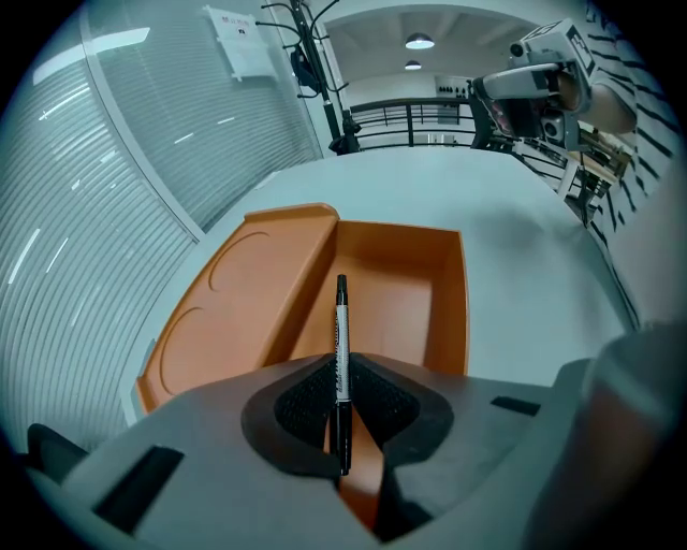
Question: Find the real distance, not the image one, between the open orange box at (447, 310) and the pen at (342, 333).
Options: 9cm | 14cm | 3cm | 5cm
Answer: 9cm

Question: In this image, which is closer: the spot at pixel (442, 297) or the pen at (342, 333)?
Options: the pen at (342, 333) | the spot at pixel (442, 297)
Answer: the pen at (342, 333)

Question: camera to the open orange box at (447, 310) distance pls
Options: 12cm | 3cm | 6cm | 1cm
Answer: 12cm

Question: Find the real distance, not the image one, between the spot at pixel (418, 334) and the spot at pixel (441, 293).
Options: 5cm | 3cm
Answer: 5cm

Question: Estimate depth: the spot at pixel (282, 138).
Options: 73cm | 42cm
Answer: 73cm

Question: I need to know if the spot at pixel (418, 334) is closer than 7cm to the camera.
Options: No | Yes
Answer: No

Question: Could you estimate how far the spot at pixel (377, 235) is from the camera?
Options: 15cm | 7cm | 3cm | 34cm
Answer: 15cm

